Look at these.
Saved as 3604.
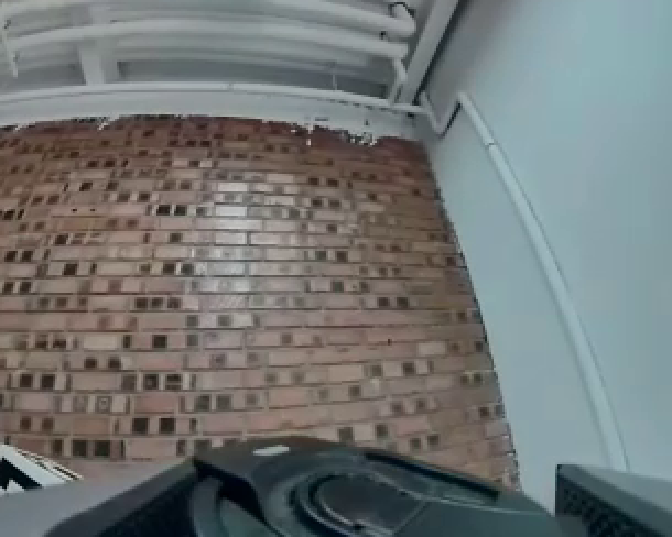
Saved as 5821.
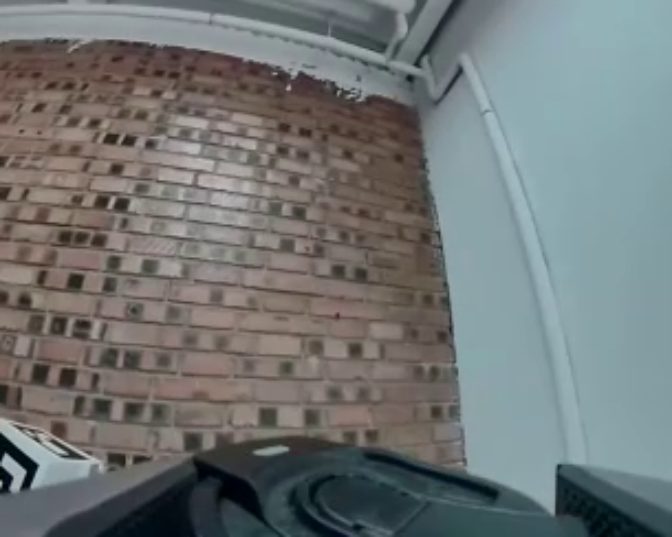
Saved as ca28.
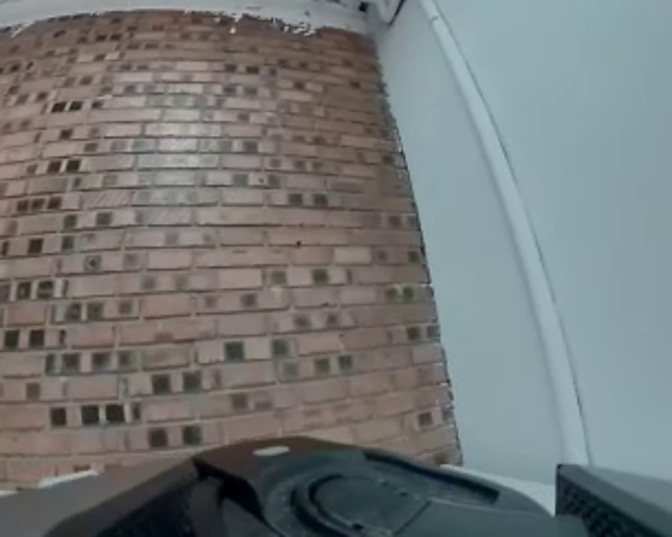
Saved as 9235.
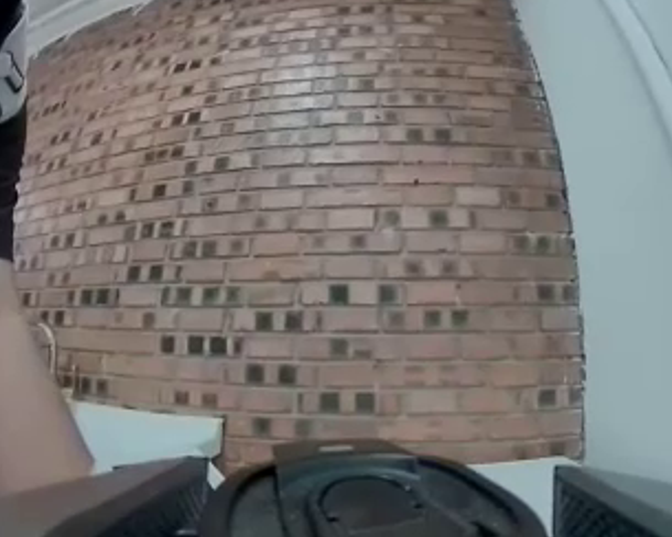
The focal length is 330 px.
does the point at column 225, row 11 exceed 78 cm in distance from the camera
Yes

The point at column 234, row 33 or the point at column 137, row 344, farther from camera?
point at column 234, row 33

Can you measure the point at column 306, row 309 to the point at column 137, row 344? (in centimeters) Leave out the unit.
45.9

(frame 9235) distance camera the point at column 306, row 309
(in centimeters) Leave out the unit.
74.5

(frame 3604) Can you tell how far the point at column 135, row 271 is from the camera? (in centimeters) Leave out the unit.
99.7

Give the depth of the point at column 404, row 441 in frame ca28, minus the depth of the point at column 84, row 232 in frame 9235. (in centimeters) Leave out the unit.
-13.3

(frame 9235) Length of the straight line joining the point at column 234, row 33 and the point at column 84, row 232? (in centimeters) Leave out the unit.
80.2

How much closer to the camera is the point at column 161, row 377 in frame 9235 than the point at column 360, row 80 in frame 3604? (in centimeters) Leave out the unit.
106.7

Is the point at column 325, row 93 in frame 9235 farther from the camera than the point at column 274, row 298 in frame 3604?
No

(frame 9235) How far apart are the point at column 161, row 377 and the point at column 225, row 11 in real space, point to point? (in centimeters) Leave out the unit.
125.6

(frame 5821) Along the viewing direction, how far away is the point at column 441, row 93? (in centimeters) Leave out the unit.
127.5

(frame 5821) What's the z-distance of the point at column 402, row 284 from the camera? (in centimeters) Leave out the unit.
102.9

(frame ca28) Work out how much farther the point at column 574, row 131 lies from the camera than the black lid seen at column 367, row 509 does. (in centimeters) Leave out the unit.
42.4

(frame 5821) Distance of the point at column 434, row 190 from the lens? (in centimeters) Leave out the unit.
124.4

